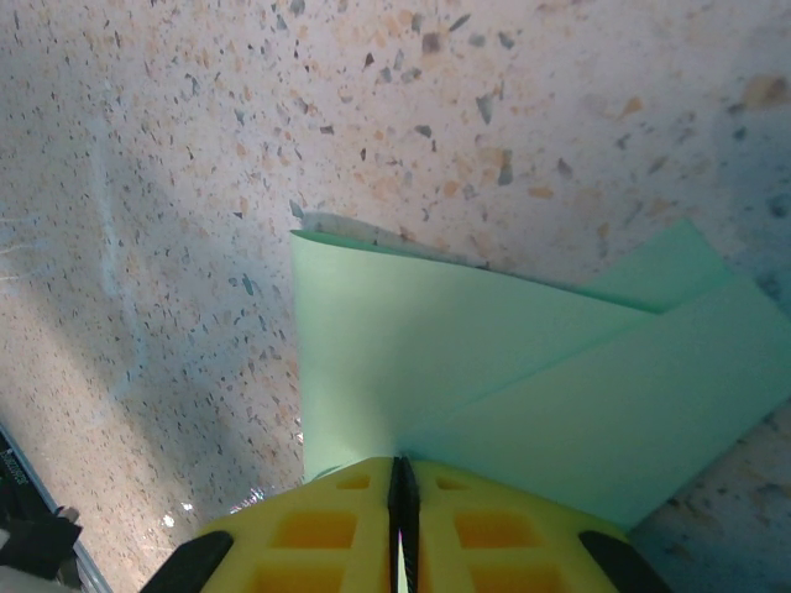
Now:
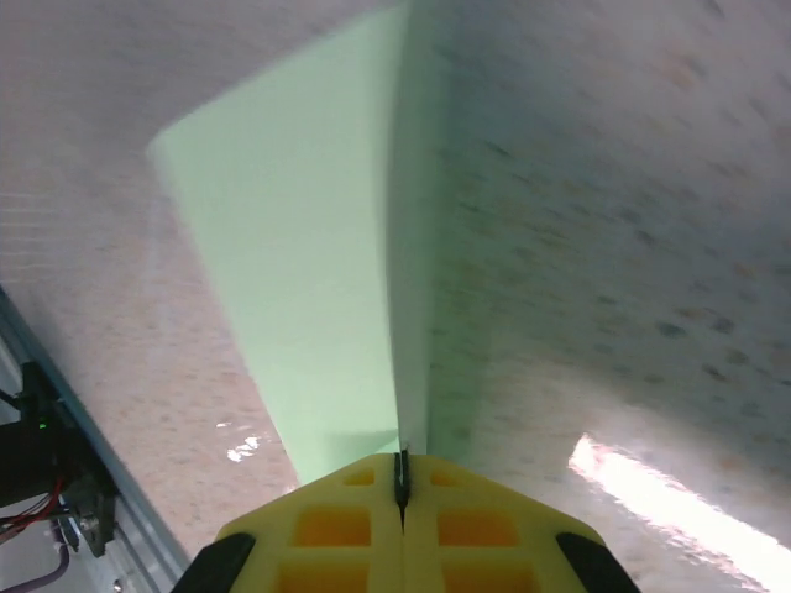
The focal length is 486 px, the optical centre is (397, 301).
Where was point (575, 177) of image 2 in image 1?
[472, 434]
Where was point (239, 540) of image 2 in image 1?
on the gripper
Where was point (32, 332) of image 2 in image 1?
out of view
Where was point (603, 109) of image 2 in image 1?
[503, 359]
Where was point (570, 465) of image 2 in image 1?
out of view
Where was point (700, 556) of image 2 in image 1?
out of view
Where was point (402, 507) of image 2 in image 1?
on the gripper
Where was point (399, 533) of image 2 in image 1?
on the gripper
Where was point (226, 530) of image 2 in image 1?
on the gripper
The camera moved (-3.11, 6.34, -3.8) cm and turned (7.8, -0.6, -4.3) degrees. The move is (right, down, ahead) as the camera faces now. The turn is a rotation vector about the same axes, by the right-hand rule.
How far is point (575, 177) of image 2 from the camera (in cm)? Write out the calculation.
Same point in image 1: (472, 434)
Lens distortion: small
Without the rotation = (472, 434) rotated by (-7.8, 0.6, 4.3) degrees = (468, 514)
Parallax in y = 514 - 177 = 337 px
Pixels from centre = 514 - 301 = 213 px
Depth = (focal length × move down - pixels from centre × move ahead) / parallax = (486 × 6.34 - 213 × (-3.8)) / 337 = (3081.24 - (-809.4)) / 337 = 3890.64 / 337 = 11.5 cm
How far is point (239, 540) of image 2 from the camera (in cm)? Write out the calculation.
Same point in image 1: it moves with the camera, so can't triangulate
Estimated depth ≈ 6.0 cm
